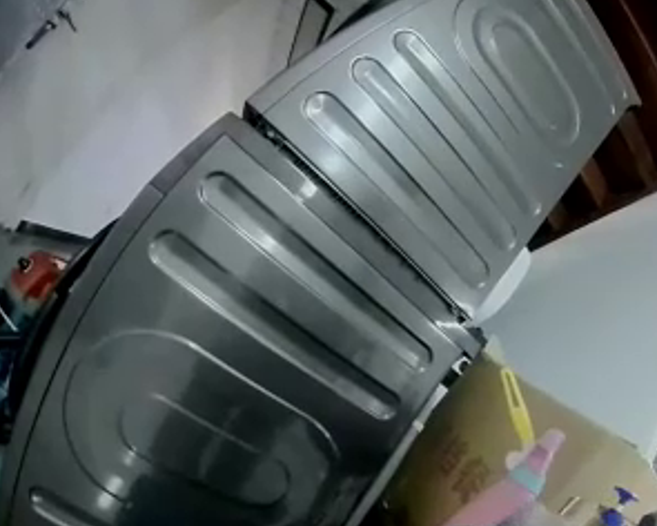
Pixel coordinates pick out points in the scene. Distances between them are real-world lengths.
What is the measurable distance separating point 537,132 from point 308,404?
0.643 meters

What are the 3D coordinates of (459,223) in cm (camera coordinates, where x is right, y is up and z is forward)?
(20.8, 7.2, 54.1)

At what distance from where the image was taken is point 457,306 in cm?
53.5

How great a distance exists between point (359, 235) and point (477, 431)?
0.470m

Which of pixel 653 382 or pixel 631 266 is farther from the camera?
pixel 631 266

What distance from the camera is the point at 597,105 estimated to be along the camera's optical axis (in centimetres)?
62.7

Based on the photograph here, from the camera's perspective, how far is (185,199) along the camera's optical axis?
18.42 inches

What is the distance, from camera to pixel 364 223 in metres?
0.510

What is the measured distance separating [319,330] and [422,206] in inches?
9.65

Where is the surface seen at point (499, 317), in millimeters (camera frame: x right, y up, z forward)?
(966, -283, 1756)

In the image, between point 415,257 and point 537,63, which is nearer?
point 415,257

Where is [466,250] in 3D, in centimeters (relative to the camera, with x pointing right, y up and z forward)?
(22.4, 2.8, 54.2)

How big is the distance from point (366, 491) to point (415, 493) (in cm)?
22.9

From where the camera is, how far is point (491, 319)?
5.959ft

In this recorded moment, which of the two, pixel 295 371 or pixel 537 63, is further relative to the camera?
pixel 537 63

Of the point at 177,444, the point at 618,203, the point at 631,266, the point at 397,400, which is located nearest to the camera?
the point at 177,444

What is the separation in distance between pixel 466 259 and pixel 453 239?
4.2 centimetres

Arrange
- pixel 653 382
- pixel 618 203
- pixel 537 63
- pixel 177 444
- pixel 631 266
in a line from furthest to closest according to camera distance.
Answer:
1. pixel 618 203
2. pixel 631 266
3. pixel 653 382
4. pixel 537 63
5. pixel 177 444

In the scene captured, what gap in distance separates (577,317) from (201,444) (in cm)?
154.5

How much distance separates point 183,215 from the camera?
466 millimetres

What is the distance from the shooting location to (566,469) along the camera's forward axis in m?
0.372

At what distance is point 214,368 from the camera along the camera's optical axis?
0.461m

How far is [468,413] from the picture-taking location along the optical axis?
2.142ft
